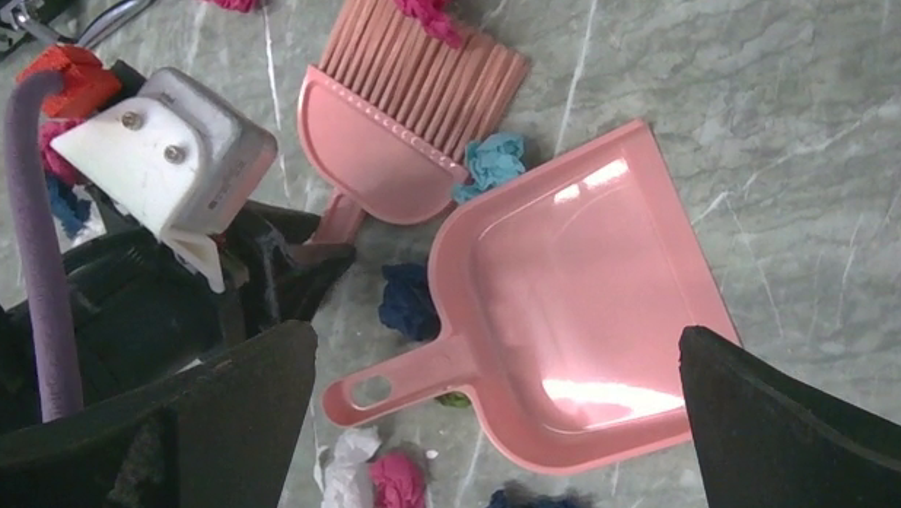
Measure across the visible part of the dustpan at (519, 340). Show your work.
Real span ≈ 20.3 cm
Edges: (332, 421), (705, 261)
Span in pixels = √((705 − 332)² + (421 − 261)²) = 406 px
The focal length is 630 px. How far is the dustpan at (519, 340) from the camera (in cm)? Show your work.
Depth = focal length × real span / span in pixels = 630 × 20.3 / 406 = 31.5 cm
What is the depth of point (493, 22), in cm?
32.3
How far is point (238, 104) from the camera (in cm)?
39.5
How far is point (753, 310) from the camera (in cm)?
28.6
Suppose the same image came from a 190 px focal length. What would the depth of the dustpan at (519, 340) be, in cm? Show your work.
Depth = focal length × real span / span in pixels = 190 × 20.3 / 406 = 9.5 cm
